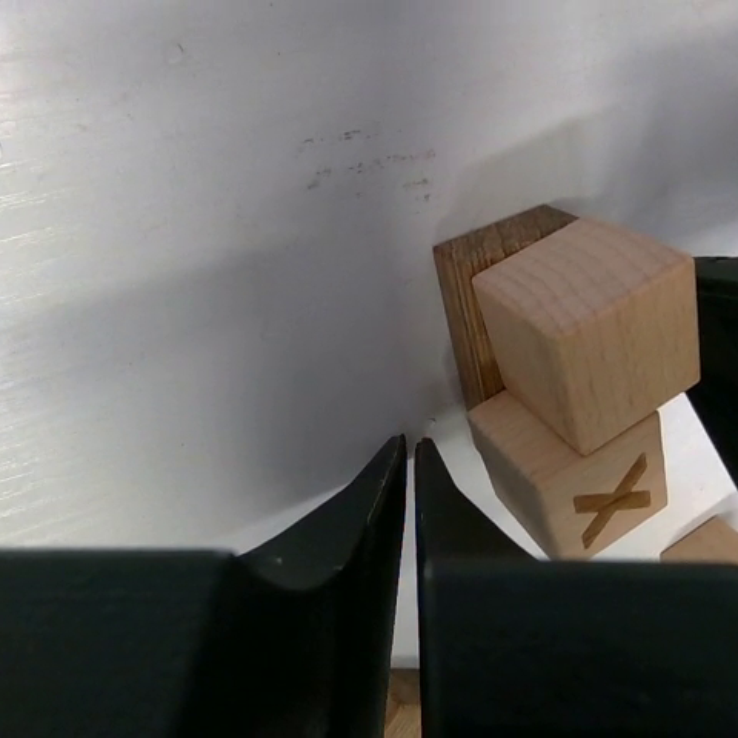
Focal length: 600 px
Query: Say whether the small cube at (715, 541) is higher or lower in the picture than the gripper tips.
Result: lower
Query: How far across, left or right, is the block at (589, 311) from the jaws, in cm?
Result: right by 3.2
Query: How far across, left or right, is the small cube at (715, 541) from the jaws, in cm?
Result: right by 11.5
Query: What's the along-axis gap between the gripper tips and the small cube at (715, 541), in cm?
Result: 1.6
